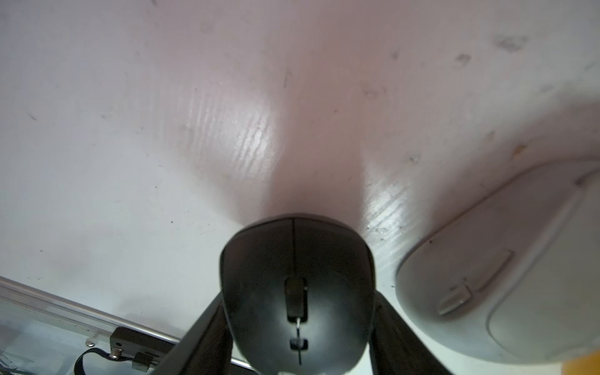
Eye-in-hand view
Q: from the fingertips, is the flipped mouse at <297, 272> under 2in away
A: yes
